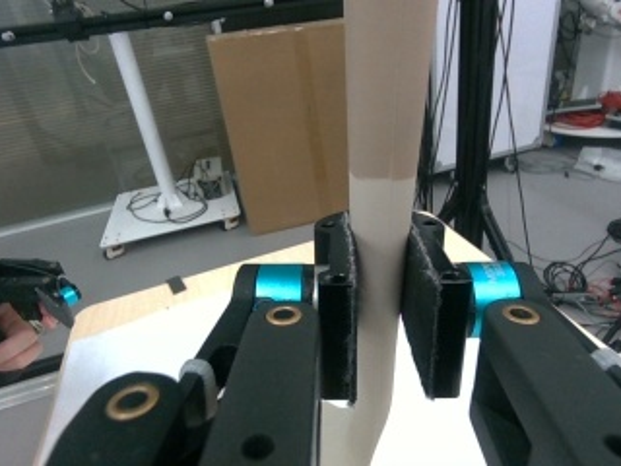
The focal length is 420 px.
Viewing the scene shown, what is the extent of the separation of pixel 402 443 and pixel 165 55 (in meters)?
2.380

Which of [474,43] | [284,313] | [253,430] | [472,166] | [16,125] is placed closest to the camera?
[253,430]

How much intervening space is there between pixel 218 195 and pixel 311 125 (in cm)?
70.5

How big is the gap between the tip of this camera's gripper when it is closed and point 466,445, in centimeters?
32.4

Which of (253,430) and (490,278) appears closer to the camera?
(253,430)

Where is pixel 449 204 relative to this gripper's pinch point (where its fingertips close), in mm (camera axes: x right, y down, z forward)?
(484, -107, 1380)

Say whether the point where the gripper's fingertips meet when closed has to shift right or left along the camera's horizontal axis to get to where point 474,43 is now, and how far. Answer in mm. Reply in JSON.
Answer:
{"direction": "right", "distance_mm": 473}

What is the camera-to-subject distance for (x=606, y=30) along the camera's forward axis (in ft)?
7.576

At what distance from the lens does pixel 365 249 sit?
91 millimetres

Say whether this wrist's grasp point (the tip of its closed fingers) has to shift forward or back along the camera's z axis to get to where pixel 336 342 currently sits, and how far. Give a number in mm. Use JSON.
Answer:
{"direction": "back", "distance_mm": 34}

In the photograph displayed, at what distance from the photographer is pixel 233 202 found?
2221 millimetres

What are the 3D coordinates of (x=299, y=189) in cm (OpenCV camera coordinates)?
(-5.0, -21.1, 205.2)

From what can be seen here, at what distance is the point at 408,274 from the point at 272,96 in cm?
184.5

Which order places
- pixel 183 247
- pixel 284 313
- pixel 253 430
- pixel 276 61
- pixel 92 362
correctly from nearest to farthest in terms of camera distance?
pixel 253 430
pixel 284 313
pixel 92 362
pixel 276 61
pixel 183 247

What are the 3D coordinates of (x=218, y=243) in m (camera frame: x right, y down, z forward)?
(-0.443, 0.052, 2.064)

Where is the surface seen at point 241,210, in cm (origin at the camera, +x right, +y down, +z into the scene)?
(-35.5, -11.6, 221.5)

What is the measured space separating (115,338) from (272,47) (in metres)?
1.491

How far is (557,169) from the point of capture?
7.561 ft

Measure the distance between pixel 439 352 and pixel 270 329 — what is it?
3.4 cm

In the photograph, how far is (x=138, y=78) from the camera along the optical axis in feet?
6.363

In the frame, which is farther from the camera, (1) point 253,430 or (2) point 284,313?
(2) point 284,313

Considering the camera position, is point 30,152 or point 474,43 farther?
point 30,152

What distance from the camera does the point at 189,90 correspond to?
2390 millimetres

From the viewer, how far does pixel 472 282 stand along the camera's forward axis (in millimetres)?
74

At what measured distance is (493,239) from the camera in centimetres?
142.2

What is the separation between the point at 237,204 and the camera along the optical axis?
2.204 meters

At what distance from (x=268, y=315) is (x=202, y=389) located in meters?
0.014
